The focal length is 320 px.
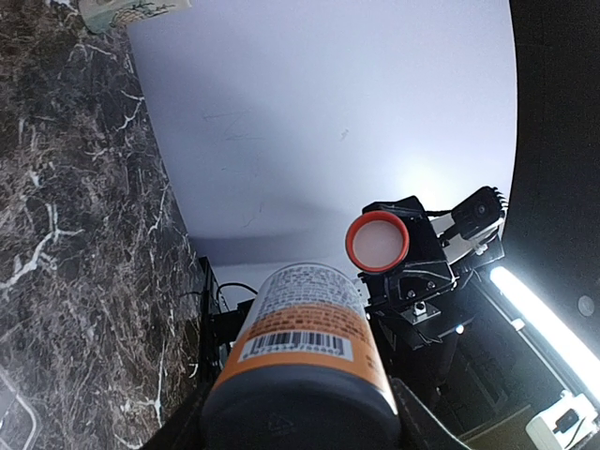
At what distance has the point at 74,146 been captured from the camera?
10.51 inches

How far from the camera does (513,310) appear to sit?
0.70 metres

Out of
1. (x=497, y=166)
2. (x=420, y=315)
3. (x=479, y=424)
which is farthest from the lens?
(x=479, y=424)

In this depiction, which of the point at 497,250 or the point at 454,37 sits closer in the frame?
the point at 497,250

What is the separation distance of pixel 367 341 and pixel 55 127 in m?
0.31

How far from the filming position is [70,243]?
0.773ft

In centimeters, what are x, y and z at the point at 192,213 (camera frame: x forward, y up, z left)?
(72.9, 3.0, 23.2)

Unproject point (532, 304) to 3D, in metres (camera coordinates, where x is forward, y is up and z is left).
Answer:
(0.652, -0.201, -0.621)

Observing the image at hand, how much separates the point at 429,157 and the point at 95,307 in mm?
780

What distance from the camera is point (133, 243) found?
37.6 centimetres

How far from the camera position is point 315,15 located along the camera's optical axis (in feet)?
1.87

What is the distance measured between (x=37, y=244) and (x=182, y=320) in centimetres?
32.5

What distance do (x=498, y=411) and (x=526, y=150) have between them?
2.79 meters

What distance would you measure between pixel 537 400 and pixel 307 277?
300.5 cm

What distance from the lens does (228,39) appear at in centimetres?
56.6

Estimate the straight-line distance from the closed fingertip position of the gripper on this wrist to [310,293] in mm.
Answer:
34

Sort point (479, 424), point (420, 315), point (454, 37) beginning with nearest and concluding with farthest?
point (454, 37) → point (420, 315) → point (479, 424)

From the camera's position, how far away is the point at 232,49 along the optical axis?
57.7 centimetres

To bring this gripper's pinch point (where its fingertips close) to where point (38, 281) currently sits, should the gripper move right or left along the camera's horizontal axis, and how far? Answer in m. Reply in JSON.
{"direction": "left", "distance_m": 0.186}

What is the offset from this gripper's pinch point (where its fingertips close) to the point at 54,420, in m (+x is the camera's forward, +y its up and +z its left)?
(0.054, -0.076, 0.161)

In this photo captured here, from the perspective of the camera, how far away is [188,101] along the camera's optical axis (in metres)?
0.61

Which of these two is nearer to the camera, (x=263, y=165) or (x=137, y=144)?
(x=137, y=144)

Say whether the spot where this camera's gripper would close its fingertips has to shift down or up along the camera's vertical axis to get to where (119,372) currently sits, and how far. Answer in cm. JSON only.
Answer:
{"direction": "down", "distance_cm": 8.5}

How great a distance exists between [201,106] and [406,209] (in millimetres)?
501

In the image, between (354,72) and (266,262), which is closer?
(354,72)

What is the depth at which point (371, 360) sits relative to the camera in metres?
0.08

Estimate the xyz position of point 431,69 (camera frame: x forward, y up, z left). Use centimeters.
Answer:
(65.3, 37.0, -33.2)
